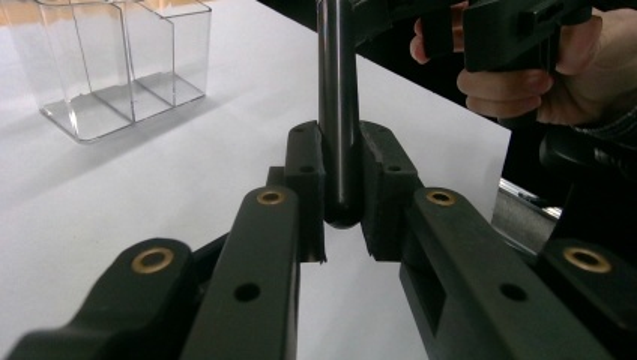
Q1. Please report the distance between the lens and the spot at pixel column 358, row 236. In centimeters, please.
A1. 25.8 centimeters.

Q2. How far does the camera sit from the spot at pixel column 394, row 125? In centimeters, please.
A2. Maybe 40.1 centimeters.

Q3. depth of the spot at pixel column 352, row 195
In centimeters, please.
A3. 10.4 centimeters.

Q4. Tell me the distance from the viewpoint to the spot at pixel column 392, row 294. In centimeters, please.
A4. It's about 22.9 centimeters away.

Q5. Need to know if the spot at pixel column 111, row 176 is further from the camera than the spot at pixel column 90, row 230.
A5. Yep.

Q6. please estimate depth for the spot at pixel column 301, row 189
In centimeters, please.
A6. I'd say 8.6 centimeters.

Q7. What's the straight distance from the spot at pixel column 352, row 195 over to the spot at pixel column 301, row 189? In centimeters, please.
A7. About 2.3 centimeters.

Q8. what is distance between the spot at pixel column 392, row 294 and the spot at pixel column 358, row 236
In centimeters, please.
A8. I get 5.1 centimeters.

